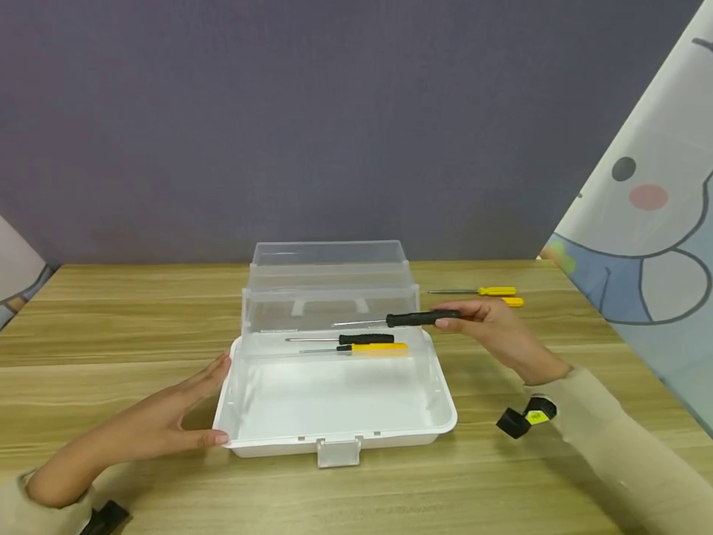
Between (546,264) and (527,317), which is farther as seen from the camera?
(546,264)

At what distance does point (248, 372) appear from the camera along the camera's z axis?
47.7cm

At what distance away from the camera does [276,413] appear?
1.405 feet

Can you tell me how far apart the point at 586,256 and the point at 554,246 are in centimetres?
6.8

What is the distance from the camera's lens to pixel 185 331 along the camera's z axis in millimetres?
526

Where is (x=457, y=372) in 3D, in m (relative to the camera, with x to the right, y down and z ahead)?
(0.153, 0.177, 0.512)

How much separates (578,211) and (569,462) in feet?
1.524

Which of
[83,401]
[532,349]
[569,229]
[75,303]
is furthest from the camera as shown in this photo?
[569,229]

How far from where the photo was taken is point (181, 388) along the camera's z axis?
1.168ft

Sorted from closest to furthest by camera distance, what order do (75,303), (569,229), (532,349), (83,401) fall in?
(532,349) < (83,401) < (75,303) < (569,229)

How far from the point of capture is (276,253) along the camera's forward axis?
20.36 inches

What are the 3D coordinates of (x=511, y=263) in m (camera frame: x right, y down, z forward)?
(0.327, -0.009, 0.711)

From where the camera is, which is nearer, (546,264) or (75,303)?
(75,303)

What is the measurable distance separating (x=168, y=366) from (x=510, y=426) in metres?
0.456

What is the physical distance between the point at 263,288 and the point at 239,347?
0.389 feet

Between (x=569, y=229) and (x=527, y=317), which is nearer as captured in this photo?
(x=527, y=317)

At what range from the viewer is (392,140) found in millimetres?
486

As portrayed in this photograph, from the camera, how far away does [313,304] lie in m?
0.580

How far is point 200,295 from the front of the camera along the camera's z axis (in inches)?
23.41

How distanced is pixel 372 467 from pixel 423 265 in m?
0.405

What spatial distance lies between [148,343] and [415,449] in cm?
41.6

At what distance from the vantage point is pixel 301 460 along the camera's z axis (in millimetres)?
392

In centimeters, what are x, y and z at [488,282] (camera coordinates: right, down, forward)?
(25.9, 3.3, 66.1)
